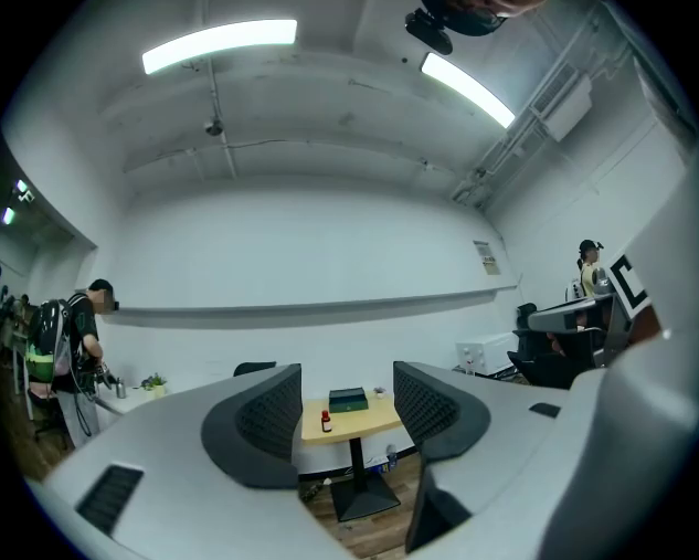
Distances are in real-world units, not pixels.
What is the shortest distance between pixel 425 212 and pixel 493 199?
1.79 metres

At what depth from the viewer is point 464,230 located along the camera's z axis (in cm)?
218.5

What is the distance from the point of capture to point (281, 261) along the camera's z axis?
136.4cm

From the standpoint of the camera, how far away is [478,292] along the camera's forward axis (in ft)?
5.87

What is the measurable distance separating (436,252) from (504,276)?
1389 mm

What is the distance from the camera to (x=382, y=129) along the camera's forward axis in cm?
160.8

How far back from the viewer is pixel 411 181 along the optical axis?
7.187 feet

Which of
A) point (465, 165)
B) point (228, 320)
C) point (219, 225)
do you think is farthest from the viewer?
point (465, 165)

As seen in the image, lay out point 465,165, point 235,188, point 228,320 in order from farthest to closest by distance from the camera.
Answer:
point 465,165 → point 235,188 → point 228,320

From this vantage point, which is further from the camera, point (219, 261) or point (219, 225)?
point (219, 225)

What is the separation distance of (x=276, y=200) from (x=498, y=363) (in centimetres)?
251.4

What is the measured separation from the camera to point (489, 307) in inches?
73.98

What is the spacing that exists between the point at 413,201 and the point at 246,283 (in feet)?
7.47

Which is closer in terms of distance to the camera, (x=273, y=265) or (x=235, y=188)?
(x=273, y=265)

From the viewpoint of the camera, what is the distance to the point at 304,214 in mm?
1632

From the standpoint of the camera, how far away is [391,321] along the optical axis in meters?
1.51

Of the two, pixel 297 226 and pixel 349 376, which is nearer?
pixel 349 376

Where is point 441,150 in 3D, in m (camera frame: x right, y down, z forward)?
(1.295, -1.845, 1.844)

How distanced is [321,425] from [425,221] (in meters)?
2.32

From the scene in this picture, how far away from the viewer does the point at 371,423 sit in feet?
2.23

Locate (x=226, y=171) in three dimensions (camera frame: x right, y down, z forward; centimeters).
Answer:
(-156.1, -137.8, 163.1)

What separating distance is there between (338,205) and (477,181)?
2.34 metres

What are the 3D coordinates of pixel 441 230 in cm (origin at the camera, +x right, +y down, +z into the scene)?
(122.8, -67.0, 202.5)
